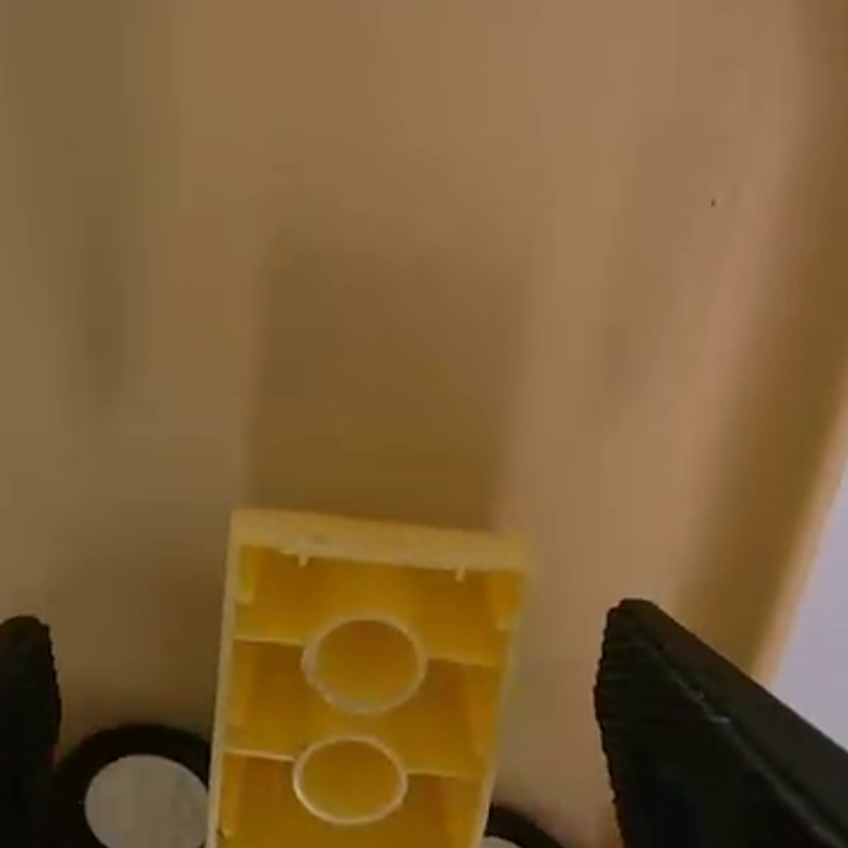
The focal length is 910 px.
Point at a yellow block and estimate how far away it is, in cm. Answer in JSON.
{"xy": [355, 719], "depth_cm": 10.1}
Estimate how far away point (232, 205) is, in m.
0.11
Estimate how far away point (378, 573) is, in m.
0.10
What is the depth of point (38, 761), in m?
0.09
